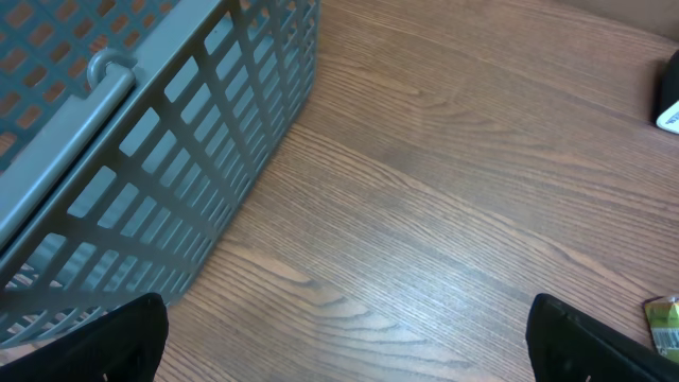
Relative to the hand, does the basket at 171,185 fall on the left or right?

Measured against the claw, the basket at 171,185 lies left.

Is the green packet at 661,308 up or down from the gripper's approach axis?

In the end effector's frame, the vertical direction toward the green packet at 661,308 is down.

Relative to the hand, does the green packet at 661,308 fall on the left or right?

Measured against the claw, the green packet at 661,308 lies right.

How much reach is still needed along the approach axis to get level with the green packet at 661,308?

The approach depth from the fingertips to the green packet at 661,308 is about 19.8 cm.

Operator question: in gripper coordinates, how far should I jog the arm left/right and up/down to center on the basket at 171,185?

The in-plane displacement from the gripper axis to the basket at 171,185 amounts to 10.9 cm left and 2.1 cm down.

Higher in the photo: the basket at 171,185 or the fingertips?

In the photo, the basket at 171,185 appears higher than the fingertips.

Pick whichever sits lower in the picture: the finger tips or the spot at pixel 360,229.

In the picture, the finger tips appear lower than the spot at pixel 360,229.

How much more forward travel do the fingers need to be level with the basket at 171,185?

The axial distance from the jaws to the basket at 171,185 is 13.0 cm.

